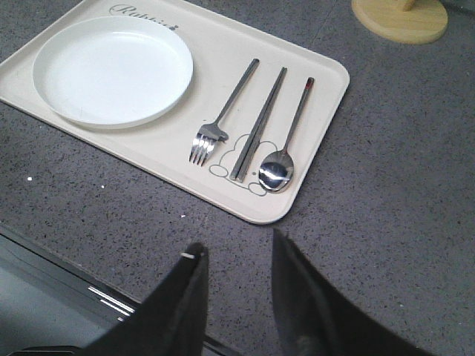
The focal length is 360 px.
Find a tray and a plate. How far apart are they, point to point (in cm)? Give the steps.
Tray: at (223, 44), depth ≈ 50.1 cm
Plate: at (113, 72), depth ≈ 45.2 cm
Gap across the image ≈ 14.4 cm
Depth gap = 50.1 − 45.2 = 4.9 cm
Straight-line distance = √(gap across the image² + depth gap²) = √(14.4² + 4.9²) = 15.2 cm
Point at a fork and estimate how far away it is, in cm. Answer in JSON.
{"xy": [210, 133], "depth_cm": 40.6}
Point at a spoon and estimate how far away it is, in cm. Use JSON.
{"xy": [276, 170], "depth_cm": 39.0}
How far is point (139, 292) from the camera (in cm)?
32.1
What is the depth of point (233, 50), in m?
0.50
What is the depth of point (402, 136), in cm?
44.5
